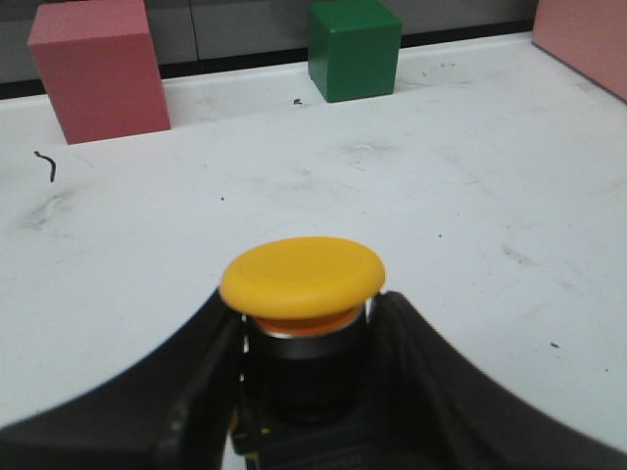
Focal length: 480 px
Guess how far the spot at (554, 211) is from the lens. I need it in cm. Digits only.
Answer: 24.2
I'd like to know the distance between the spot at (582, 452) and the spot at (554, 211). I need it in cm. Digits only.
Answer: 20.2
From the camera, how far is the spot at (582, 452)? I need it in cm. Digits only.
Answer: 6.2
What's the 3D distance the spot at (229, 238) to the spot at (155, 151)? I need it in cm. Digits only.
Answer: 8.8
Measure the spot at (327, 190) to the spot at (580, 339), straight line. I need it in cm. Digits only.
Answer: 13.1
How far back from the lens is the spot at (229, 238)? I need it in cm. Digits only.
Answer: 22.5
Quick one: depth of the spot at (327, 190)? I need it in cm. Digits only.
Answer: 25.3
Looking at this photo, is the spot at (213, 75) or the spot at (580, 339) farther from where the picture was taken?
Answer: spot at (213, 75)
